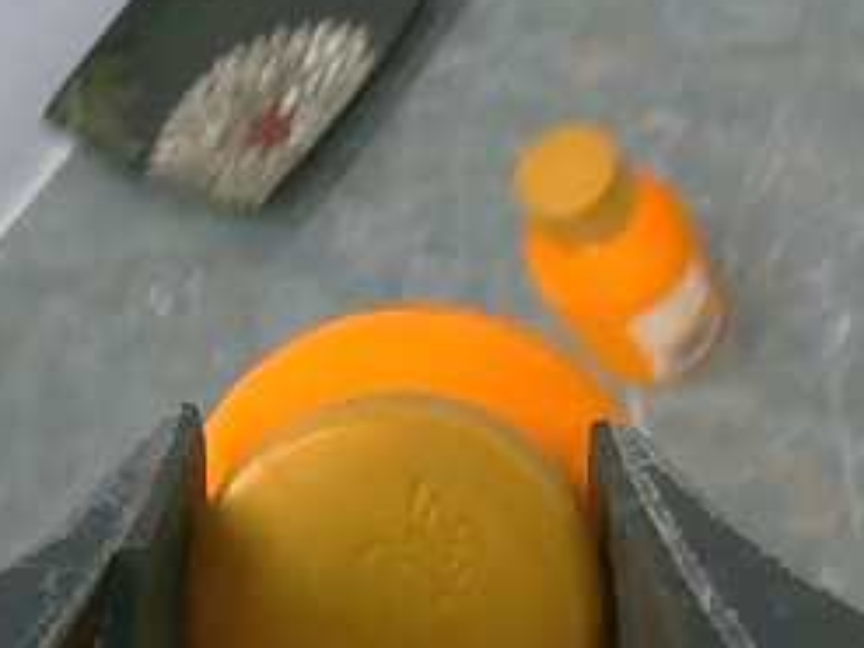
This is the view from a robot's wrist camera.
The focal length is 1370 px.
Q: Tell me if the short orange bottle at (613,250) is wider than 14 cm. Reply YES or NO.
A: NO
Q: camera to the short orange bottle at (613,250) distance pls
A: 49.0 cm or so.
